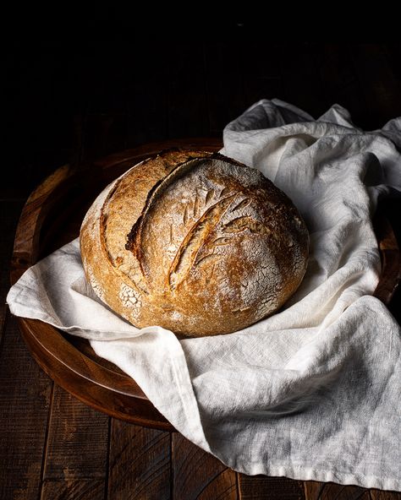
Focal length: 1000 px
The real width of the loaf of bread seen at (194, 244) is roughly 22.5cm.
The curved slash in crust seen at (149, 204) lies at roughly 99.3cm from the camera.
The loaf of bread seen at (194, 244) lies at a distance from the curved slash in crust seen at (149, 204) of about 6.0cm.
